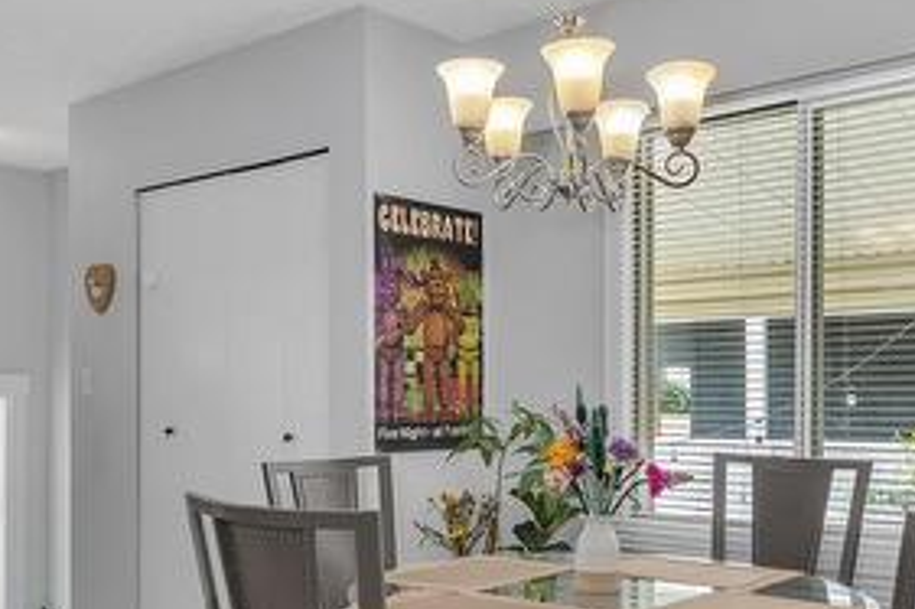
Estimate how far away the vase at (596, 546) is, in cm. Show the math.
Edges: (596, 514), (596, 572)
Actual size ≈ 13.7 cm
Size in pixels = 572 - 514 = 58 px
Focal length ≈ 1090 px
Distance from the camera = focal length · actual size / size in pixels = 1090 · 13.7 / 58 = 257.5 cm
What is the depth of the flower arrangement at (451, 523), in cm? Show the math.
Edges: (415, 523), (499, 523)
Actual size ≈ 30.3 cm
Size in pixels = 499 - 415 = 84 px
Distance from the camera = focal length · actual size / size in pixels = 1090 · 30.3 / 84 = 393.2 cm
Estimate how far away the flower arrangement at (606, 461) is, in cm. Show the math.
Edges: (554, 410), (659, 499)
Actual size ≈ 31.5 cm
Size in pixels = √((659 - 554)² + (499 - 410)²) = 138 px
Distance from the camera = focal length · actual size / size in pixels = 1090 · 31.5 / 138 = 248.8 cm
